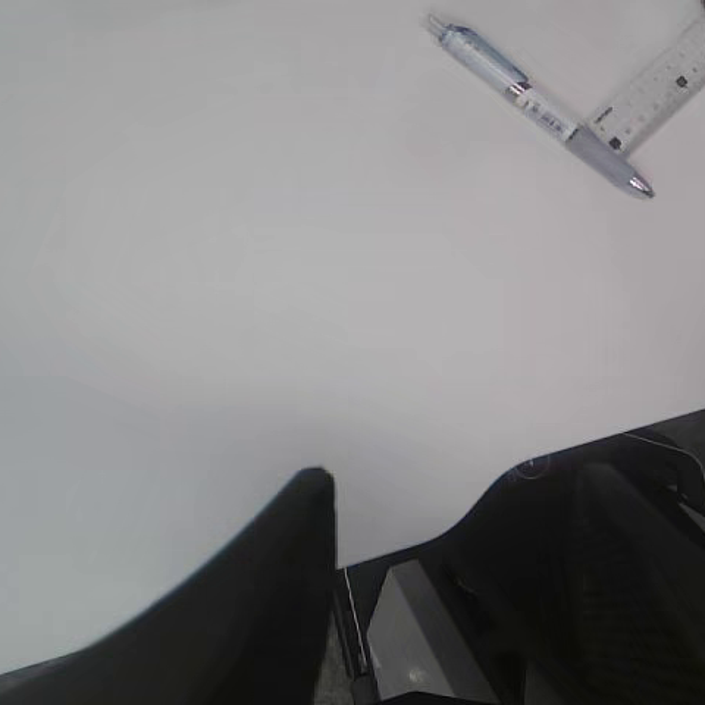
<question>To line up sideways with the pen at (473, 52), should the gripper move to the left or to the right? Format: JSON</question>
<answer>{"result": "right"}</answer>
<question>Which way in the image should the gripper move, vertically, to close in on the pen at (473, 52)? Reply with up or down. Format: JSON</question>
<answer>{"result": "up"}</answer>
